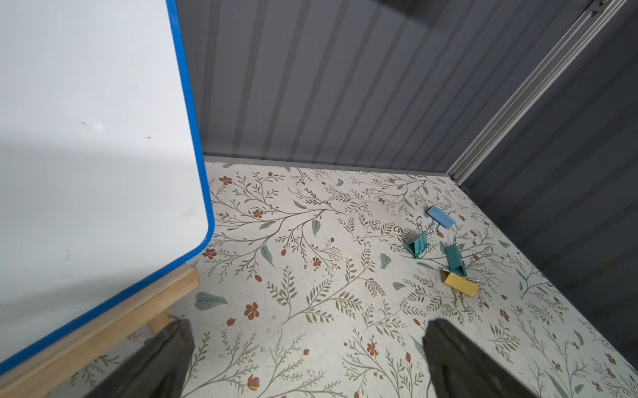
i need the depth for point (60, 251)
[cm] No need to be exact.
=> 12 cm
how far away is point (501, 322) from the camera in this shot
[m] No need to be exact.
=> 0.40 m
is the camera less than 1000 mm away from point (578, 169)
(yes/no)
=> Yes
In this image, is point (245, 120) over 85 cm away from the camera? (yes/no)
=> No
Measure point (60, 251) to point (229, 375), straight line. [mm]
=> 167 mm
